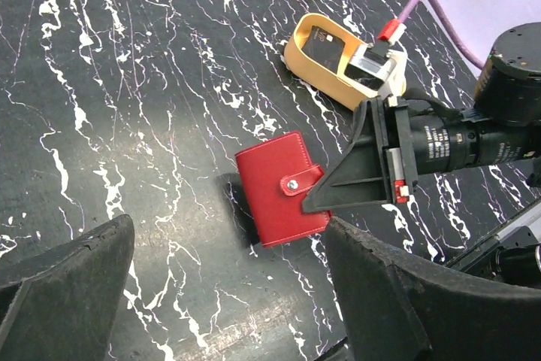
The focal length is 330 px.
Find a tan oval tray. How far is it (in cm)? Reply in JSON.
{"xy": [304, 64], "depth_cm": 45.2}
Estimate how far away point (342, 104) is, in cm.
49.2
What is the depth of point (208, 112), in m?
0.41
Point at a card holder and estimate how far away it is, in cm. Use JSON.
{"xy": [280, 188], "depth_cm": 32.8}
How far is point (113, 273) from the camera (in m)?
0.12
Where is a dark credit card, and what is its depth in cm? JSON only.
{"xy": [325, 50], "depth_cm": 48.0}
